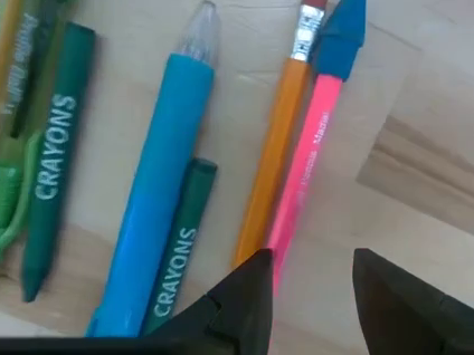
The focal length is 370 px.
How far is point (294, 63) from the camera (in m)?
0.104
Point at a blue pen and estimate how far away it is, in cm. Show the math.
Position in the image: (187, 82)
Edge pixels: (138, 166), (182, 179)
Span in pixels = √((182 - 138)² + (179 - 166)²) = 46 px
Actual span ≈ 1.3 cm
Distance from the camera = focal length · actual span / span in pixels = 370 · 1.3 / 46 = 10.5 cm
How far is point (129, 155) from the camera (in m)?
0.113
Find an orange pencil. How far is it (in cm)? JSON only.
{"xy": [296, 68], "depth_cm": 10.4}
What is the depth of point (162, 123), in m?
0.103
